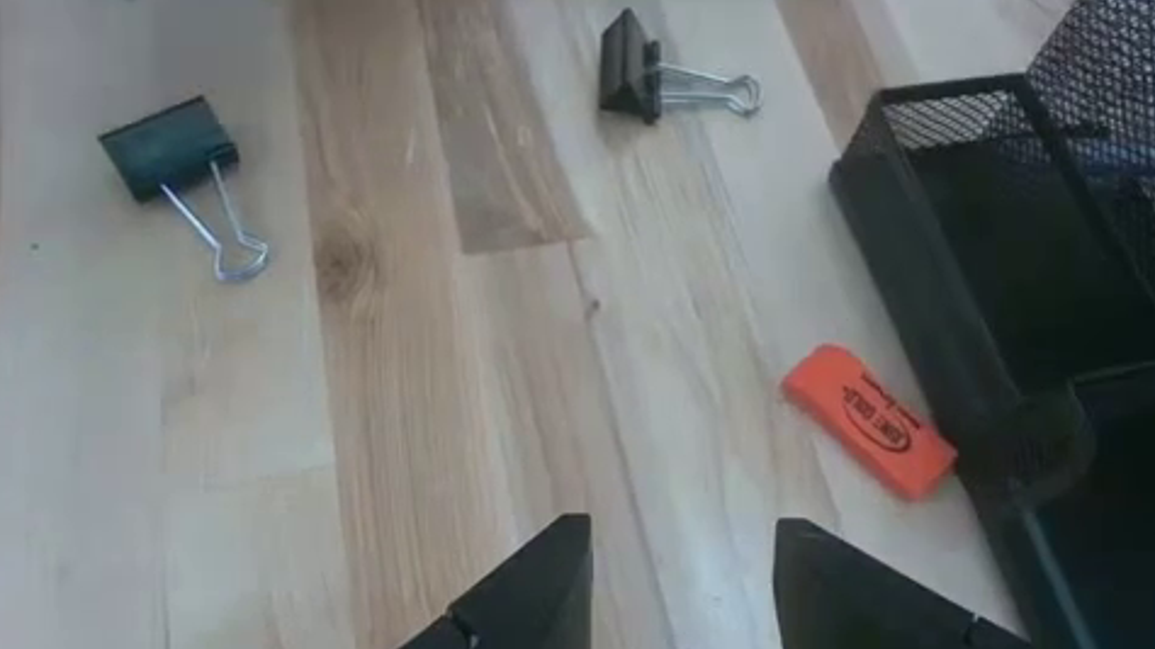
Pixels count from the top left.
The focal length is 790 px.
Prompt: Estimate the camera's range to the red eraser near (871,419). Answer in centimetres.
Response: 22.6cm.

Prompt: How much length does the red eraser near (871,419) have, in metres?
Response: 0.051m.

